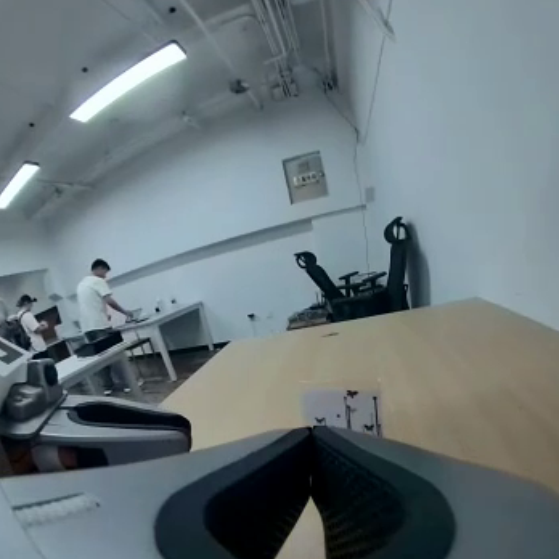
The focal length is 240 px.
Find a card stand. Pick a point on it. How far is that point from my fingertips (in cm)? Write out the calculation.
Where the fingertips would meet: at (298, 425), depth ≈ 10.7 cm
Card stand: at (346, 412), depth ≈ 24.5 cm
Ahead = object depth − fingertip depth = 24.5 − 10.7 = 13.8 cm
Right of the fingertips ≈ 4.1 cm
Down from the fingertips ≈ 5.3 cm
Total distance = √(ahead² + right² + down²) = √(13.8² + 4.1² + 5.3²) = 15.3 cm
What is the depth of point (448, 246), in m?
1.003
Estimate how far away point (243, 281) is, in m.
3.136
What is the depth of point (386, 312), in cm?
158.6
